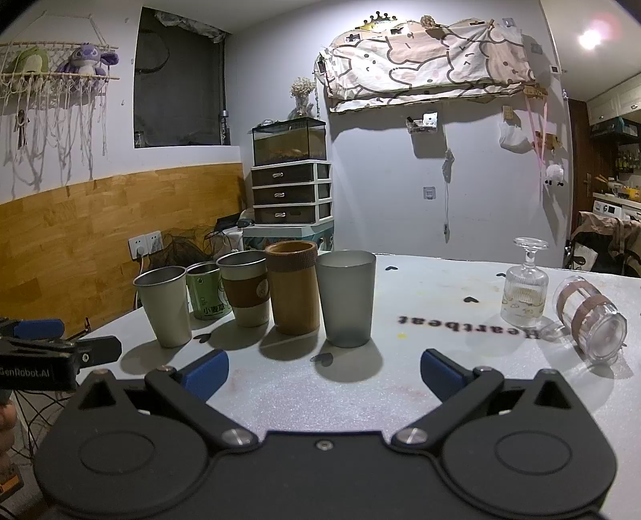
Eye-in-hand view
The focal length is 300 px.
In reality, the frosted grey tumbler at x=345, y=275 is 6 centimetres wide.
From where the picture was taken, the green can at x=210, y=304 is about 46 centimetres away.
Measured from the camera, the brown-sleeved cup at x=290, y=261 is 38 centimetres away.
In camera coordinates, the frosted grey tumbler at x=345, y=275 has a depth of 34 centimetres.
